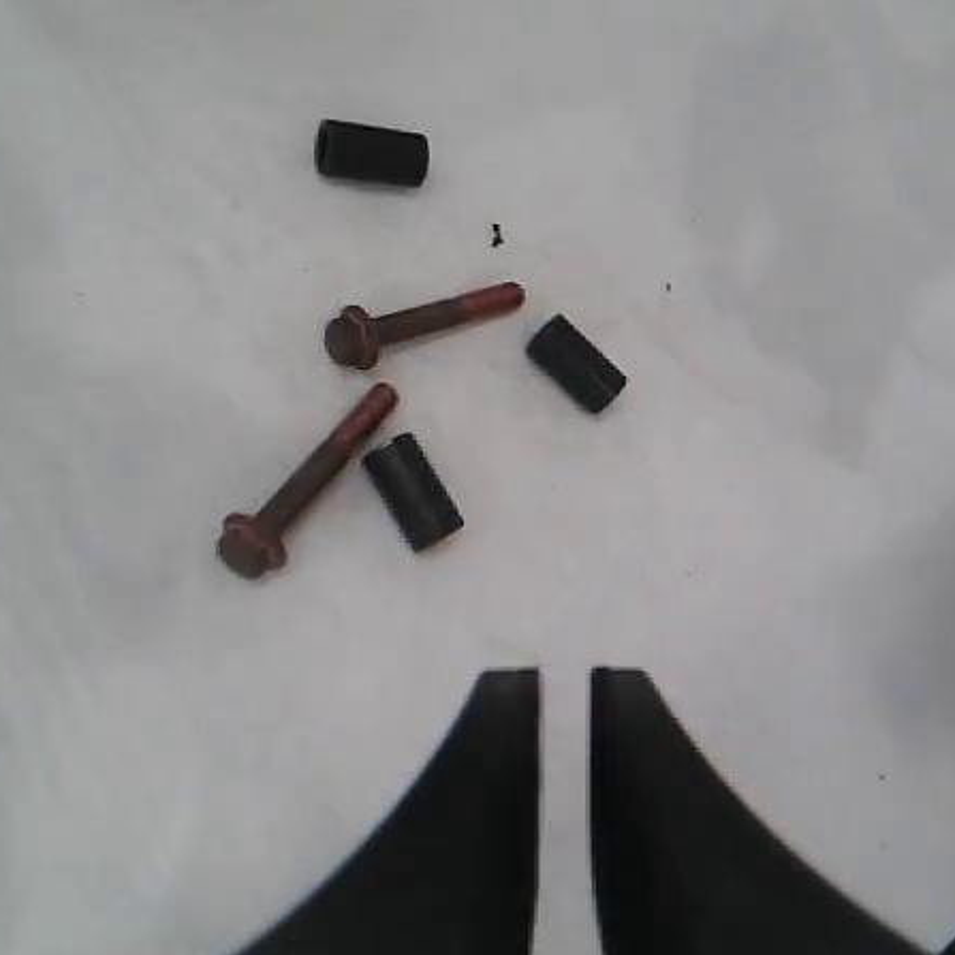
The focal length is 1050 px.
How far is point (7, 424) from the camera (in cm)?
27.7
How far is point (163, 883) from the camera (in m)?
0.264
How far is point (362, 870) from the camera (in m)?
0.077
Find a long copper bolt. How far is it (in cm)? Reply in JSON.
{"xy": [248, 543], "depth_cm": 28.2}
